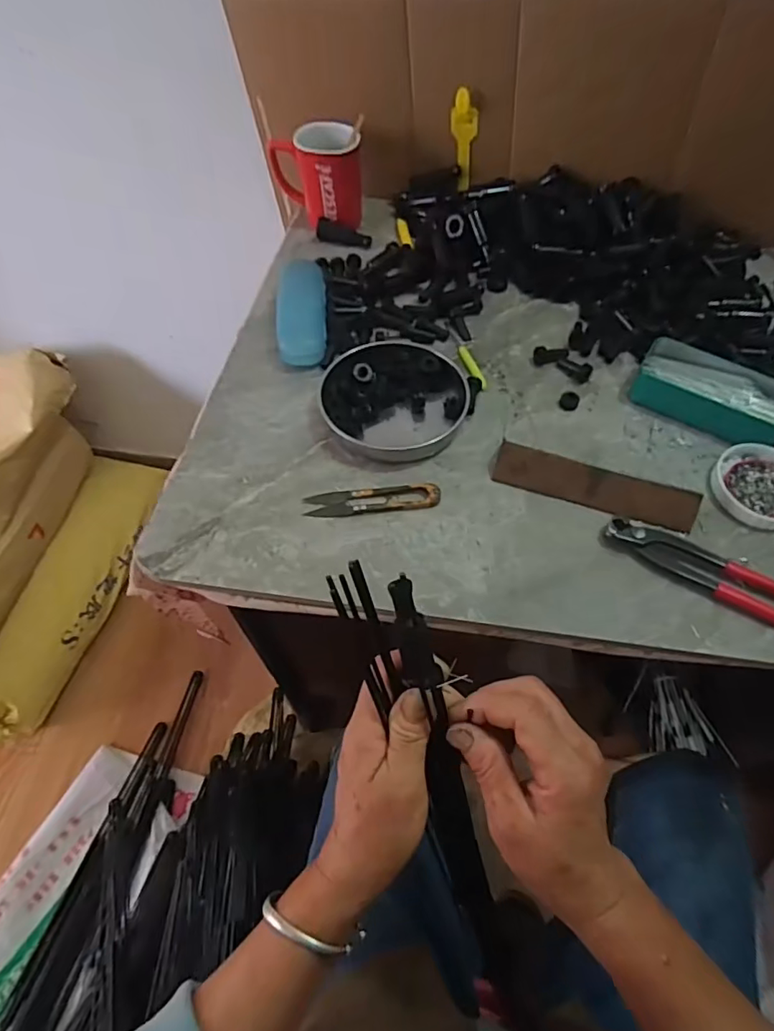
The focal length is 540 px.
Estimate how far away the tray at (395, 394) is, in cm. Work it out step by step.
Opposite edges: (319, 400), (472, 400)
True size ≈ 14.6 cm
Size in the image = 472 - 319 = 153 px
Distance from the camera = focal length × true size / size in the image = 540 × 14.6 / 153 = 51.5 cm
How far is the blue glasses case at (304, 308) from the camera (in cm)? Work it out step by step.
Opposite edges: (301, 259), (301, 369)
True size ≈ 11.6 cm
Size in the image = 369 - 259 = 110 px
Distance from the camera = focal length × true size / size in the image = 540 × 11.6 / 110 = 56.9 cm
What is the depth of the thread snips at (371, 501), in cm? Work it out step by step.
Opposite edges: (306, 507), (440, 495)
True size ≈ 11.7 cm
Size in the image = √((440 - 306)² + (507 - 495)²) = 135 px
Distance from the camera = focal length × true size / size in the image = 540 × 11.7 / 135 = 46.8 cm
